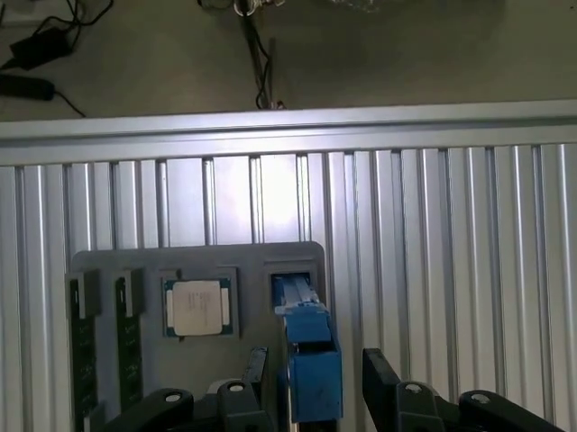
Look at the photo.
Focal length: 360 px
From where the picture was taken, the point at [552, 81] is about one hundred sixteen centimetres away.
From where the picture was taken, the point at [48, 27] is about one hundred twelve centimetres away.
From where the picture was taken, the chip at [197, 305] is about twenty-seven centimetres away.
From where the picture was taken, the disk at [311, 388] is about thirteen centimetres away.
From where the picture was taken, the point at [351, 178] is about thirty centimetres away.
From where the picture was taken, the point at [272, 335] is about twenty-eight centimetres away.
